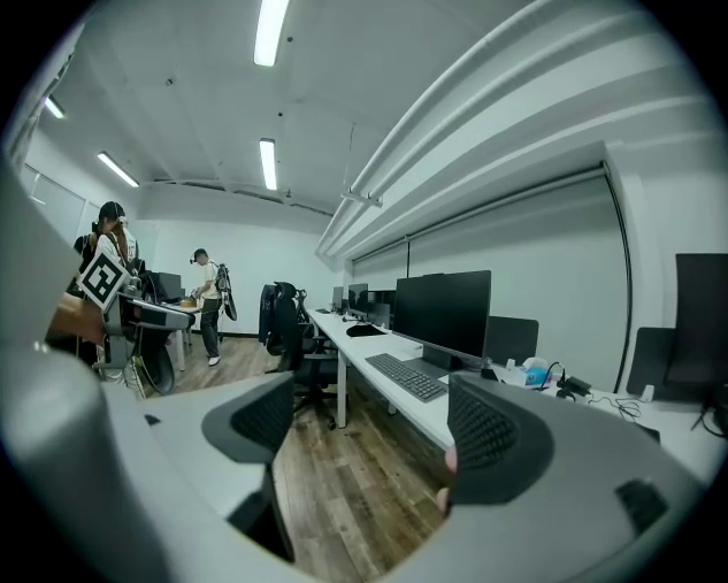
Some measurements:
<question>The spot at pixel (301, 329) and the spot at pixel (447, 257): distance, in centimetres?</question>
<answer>206.5</answer>
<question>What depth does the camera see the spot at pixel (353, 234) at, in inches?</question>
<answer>109.8</answer>
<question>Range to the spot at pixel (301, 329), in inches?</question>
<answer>93.9</answer>
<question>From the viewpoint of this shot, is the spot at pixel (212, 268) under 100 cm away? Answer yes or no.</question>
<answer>No</answer>
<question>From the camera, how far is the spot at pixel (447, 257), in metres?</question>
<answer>1.397</answer>
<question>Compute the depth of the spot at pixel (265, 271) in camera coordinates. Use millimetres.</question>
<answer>3697</answer>
